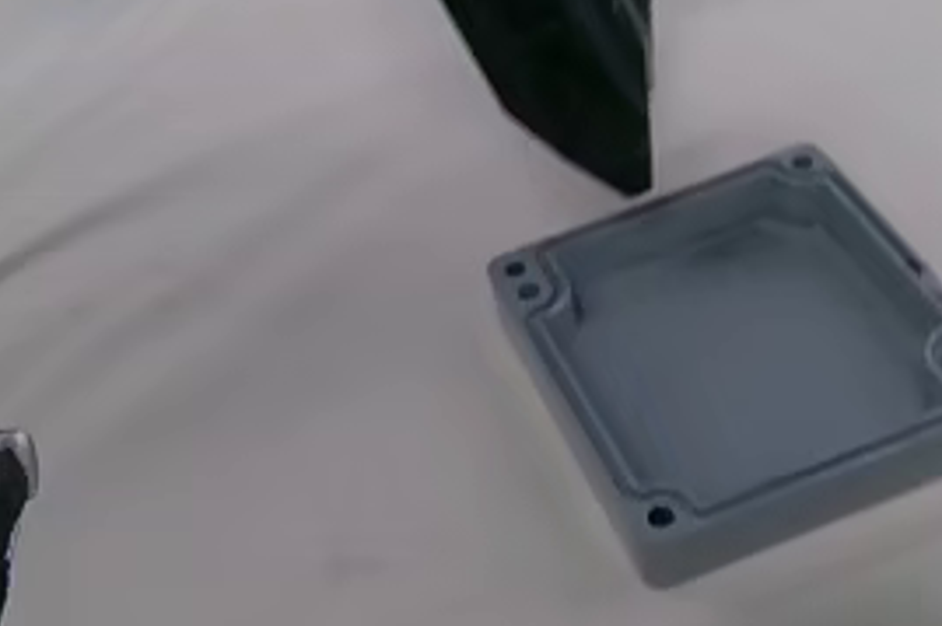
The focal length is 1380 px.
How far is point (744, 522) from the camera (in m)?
0.231
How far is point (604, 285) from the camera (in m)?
0.276
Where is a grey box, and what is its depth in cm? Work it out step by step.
Location: (754, 368)
Edges: (564, 430), (937, 279)
Span in pixels = √((937 - 564)² + (430 - 279)²) = 402 px
Actual span ≈ 7.3 cm
Distance from the camera = focal length × actual span / span in pixels = 1380 × 7.3 / 402 = 25.1 cm
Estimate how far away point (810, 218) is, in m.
0.273
